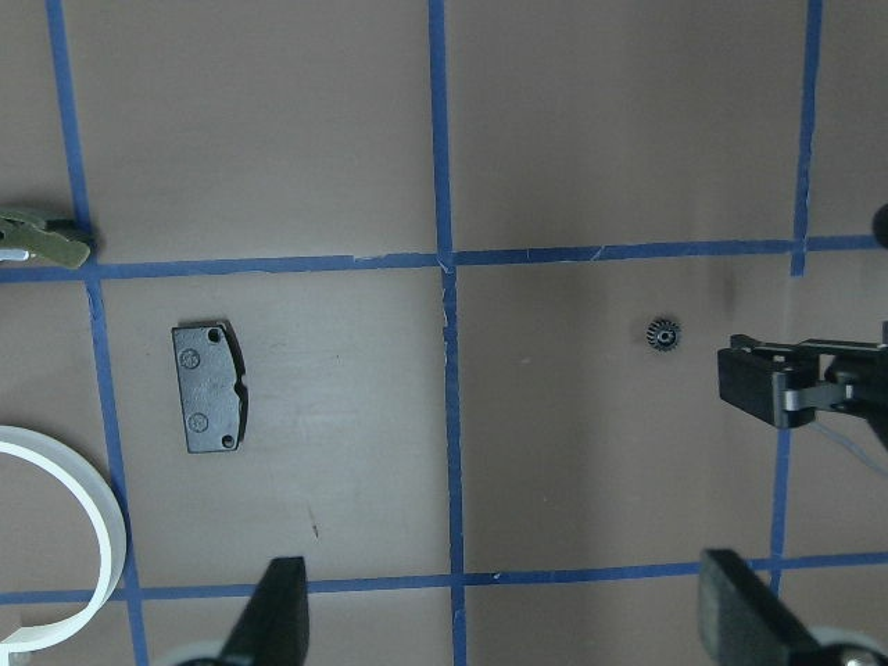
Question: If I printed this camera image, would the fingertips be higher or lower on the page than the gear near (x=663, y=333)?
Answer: lower

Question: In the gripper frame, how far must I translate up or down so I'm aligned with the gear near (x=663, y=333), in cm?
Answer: 2.6cm up

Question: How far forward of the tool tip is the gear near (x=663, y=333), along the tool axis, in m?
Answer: 0.294m

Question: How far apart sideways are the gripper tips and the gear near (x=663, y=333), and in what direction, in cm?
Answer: 13.6cm right

